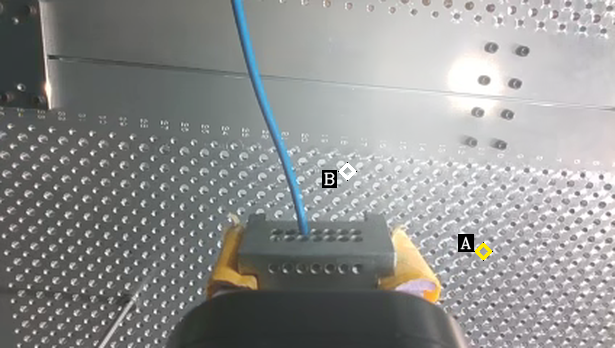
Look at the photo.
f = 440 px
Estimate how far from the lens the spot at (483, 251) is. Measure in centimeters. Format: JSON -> {"estimate_cm": 47.9}
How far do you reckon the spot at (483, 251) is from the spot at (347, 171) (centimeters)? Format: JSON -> {"estimate_cm": 17.7}
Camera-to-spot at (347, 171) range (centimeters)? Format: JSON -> {"estimate_cm": 45.0}
